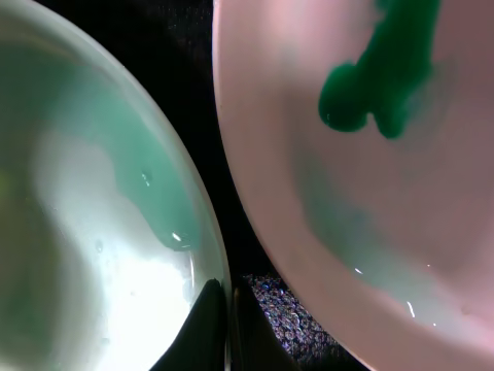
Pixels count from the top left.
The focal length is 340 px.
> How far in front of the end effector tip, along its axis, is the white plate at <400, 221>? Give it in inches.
0.3 in
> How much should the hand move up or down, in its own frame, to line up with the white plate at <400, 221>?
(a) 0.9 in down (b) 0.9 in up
(b)
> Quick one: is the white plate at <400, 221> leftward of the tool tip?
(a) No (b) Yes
(a)
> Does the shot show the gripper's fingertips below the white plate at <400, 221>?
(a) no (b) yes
(b)
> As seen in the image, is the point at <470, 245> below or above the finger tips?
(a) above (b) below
(a)
